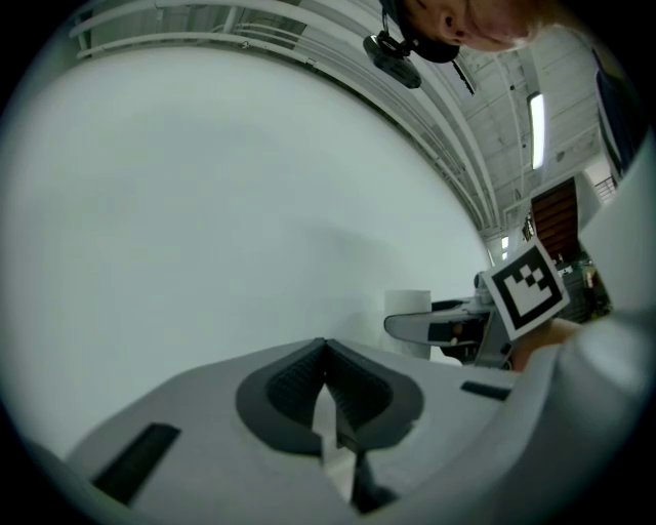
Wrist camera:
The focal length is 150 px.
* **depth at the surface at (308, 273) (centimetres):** 21
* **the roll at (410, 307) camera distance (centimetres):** 18
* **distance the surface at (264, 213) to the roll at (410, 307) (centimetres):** 23
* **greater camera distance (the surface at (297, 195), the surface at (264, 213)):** surface at (297, 195)
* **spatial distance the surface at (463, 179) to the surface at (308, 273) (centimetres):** 242
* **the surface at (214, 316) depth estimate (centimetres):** 13
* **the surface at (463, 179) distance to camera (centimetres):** 146
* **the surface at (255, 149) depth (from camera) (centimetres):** 21
